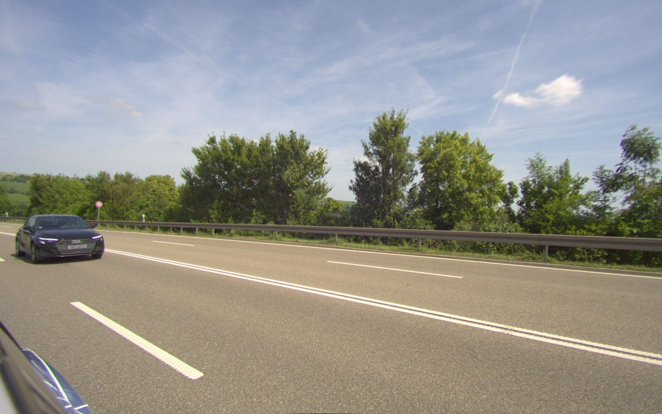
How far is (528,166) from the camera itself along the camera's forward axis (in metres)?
13.6

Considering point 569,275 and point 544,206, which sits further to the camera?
point 544,206

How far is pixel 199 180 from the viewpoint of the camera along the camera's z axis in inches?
1120

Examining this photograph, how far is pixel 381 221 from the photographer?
1679cm

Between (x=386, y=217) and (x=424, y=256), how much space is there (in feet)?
17.2

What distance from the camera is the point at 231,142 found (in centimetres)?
2538

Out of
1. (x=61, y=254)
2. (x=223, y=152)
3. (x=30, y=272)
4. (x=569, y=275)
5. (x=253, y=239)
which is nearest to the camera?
(x=569, y=275)

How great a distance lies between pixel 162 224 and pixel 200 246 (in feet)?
39.3

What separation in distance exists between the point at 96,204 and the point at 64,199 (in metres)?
9.44

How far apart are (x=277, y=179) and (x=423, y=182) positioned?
31.1 ft

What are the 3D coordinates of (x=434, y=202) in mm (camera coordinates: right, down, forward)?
(5191, -151, 16416)

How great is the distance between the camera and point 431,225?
1585 cm

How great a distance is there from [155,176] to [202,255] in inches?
2037

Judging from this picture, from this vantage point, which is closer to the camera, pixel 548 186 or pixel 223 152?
pixel 548 186

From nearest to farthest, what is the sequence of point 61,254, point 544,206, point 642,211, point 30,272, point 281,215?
point 30,272, point 642,211, point 61,254, point 544,206, point 281,215

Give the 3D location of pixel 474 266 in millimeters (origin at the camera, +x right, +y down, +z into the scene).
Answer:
(4113, 1624, 9509)

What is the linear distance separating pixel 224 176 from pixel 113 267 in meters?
16.9

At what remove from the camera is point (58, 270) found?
9069 mm

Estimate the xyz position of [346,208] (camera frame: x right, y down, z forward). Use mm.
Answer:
(1180, 180, 19901)

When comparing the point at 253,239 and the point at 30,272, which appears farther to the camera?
the point at 253,239

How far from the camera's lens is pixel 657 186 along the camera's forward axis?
11.0 m

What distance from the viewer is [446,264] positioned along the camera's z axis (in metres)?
10.0

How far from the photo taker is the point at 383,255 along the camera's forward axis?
12187 millimetres
